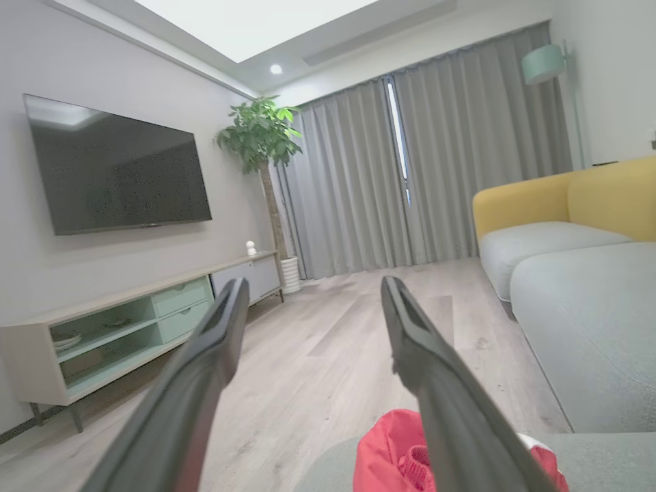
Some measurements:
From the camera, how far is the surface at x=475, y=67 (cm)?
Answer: About 334.4 cm from the camera.
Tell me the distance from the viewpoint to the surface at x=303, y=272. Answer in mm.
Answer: The surface at x=303, y=272 sits about 4189 mm away.
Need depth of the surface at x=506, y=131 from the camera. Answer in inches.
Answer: Around 131.0 in.
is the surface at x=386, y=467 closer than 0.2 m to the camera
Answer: No
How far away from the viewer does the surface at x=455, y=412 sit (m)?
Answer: Close to 0.069 m.
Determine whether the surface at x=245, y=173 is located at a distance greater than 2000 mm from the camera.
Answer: Yes
